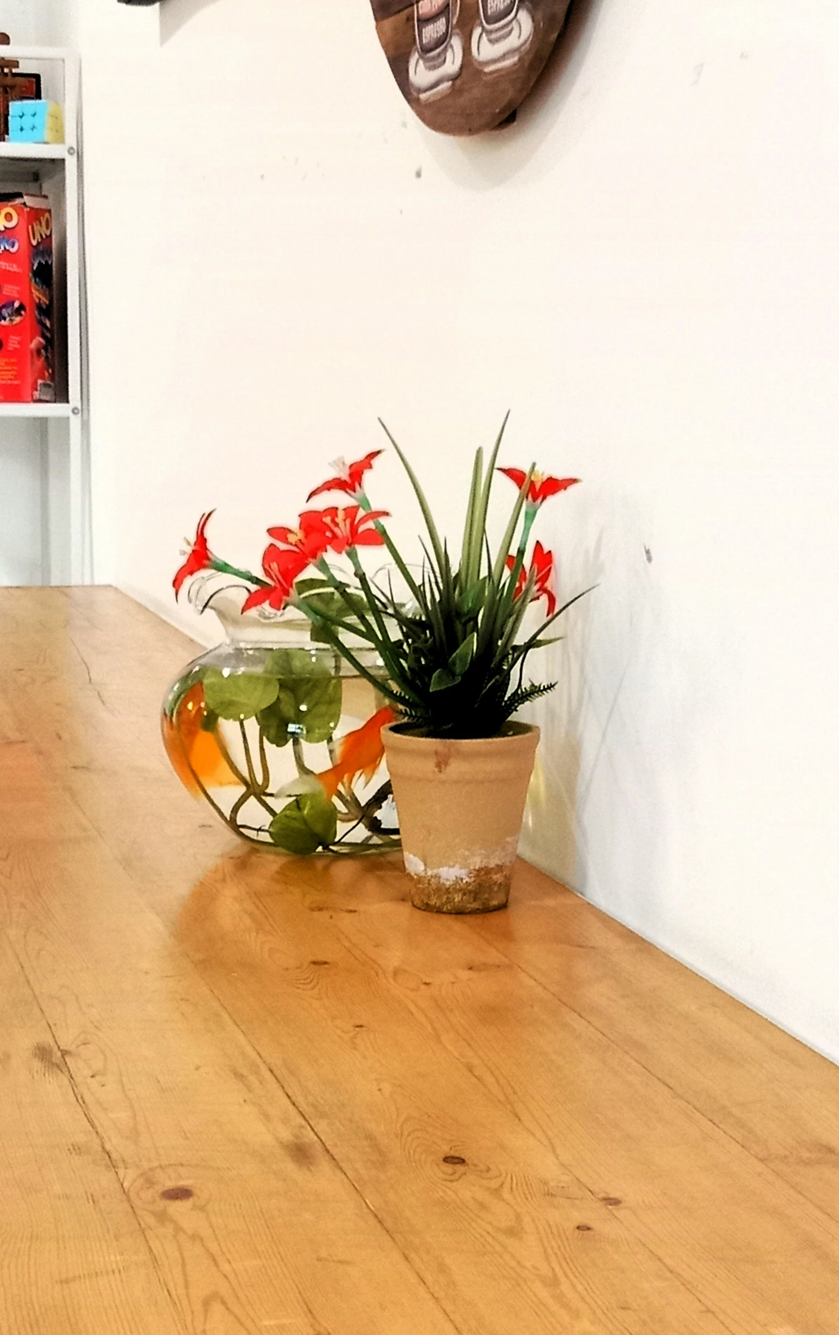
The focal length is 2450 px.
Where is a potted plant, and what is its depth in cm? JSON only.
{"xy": [429, 662], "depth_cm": 145.6}
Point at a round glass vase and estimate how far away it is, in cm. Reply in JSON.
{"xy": [282, 735], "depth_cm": 154.2}
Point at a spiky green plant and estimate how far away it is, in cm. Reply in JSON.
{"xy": [444, 617], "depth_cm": 145.4}
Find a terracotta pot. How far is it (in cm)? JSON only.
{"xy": [460, 813], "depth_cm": 144.5}
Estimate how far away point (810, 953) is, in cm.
131.2
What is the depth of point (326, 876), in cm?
155.9
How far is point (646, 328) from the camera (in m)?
1.444
